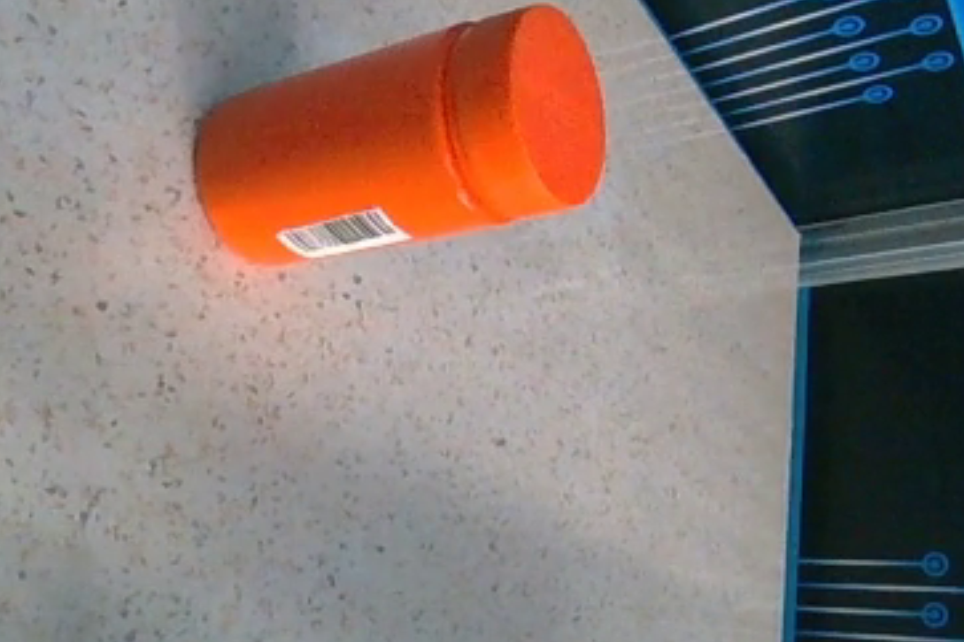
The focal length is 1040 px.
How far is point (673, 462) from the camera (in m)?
0.587
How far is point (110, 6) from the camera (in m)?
0.283
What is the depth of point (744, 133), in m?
0.727
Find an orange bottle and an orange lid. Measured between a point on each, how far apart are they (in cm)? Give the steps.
Orange bottle: at (458, 128), depth ~ 25.1 cm
Orange lid: at (524, 102), depth ~ 24.6 cm
Difference in the image plane ~ 1.6 cm
Depth difference = 25.1 - 24.6 = 0.5 cm
Distance = sqrt(difference in the image plane**2 + depth difference**2) = sqrt(1.6**2 + 0.5**2) = 1.7 cm
